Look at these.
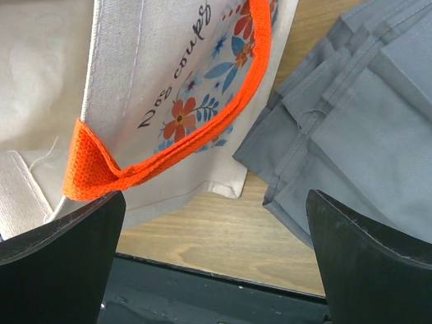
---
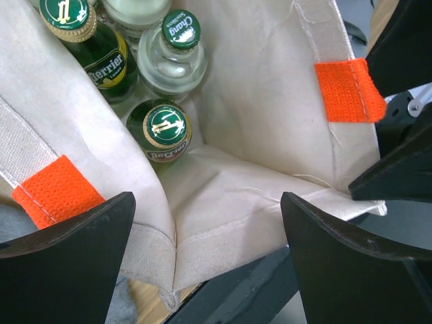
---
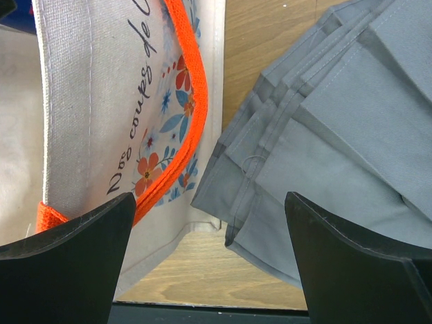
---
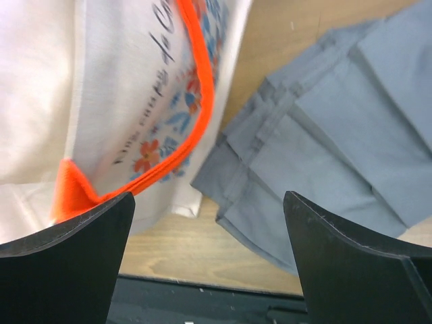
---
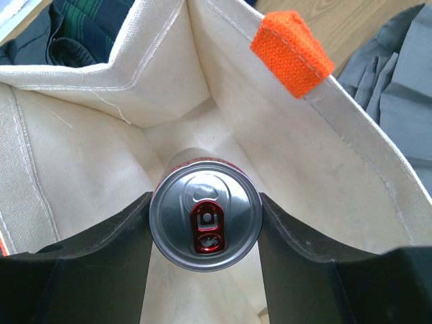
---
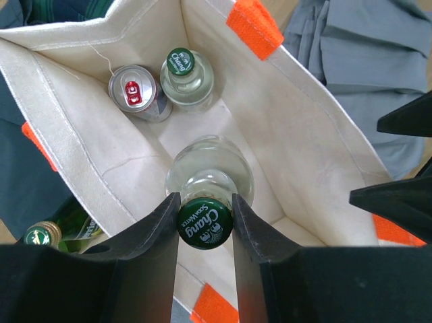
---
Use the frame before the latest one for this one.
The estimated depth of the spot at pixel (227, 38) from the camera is sixteen centimetres.
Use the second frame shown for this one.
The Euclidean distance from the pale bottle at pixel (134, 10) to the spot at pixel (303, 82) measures sixteen centimetres.
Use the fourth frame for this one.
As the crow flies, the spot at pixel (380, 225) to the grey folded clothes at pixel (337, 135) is ten centimetres.
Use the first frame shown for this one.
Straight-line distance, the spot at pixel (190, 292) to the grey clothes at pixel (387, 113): thirty-one centimetres.
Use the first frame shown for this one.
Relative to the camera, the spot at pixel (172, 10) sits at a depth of sixteen centimetres.
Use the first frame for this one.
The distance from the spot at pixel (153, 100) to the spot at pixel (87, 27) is fourteen centimetres.
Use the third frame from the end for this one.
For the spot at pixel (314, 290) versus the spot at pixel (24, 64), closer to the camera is the spot at pixel (314, 290).
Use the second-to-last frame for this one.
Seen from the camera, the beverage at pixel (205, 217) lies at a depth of twelve centimetres.
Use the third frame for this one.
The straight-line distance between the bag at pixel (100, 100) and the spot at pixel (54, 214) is six centimetres.
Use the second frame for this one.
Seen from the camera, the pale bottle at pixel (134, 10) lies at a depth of twenty-two centimetres.
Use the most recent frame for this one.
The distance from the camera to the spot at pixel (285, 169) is thirty-three centimetres.
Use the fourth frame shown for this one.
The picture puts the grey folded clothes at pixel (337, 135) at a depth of twenty-seven centimetres.
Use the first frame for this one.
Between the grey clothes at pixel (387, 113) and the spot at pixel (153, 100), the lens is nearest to the spot at pixel (153, 100).
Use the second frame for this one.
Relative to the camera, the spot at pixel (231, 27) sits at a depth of twenty-one centimetres.
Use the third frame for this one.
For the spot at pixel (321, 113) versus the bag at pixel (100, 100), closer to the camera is the bag at pixel (100, 100).
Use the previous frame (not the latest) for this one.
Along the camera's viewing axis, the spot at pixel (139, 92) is sixteen centimetres out.
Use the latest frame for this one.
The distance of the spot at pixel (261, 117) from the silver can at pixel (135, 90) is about fifteen centimetres.
